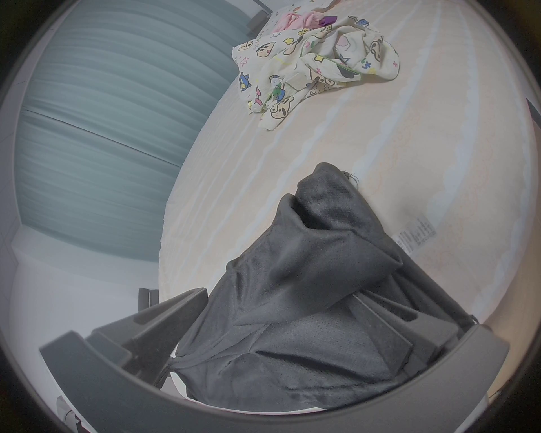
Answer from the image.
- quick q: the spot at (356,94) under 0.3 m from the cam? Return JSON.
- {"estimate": true}
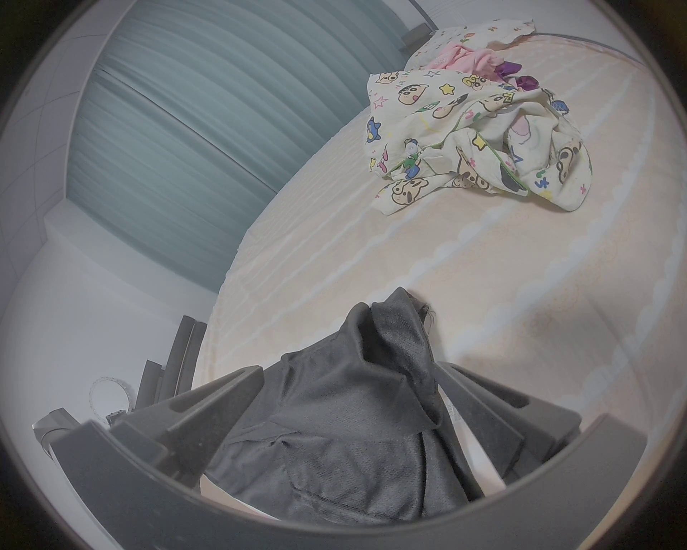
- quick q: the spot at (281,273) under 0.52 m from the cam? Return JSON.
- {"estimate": true}
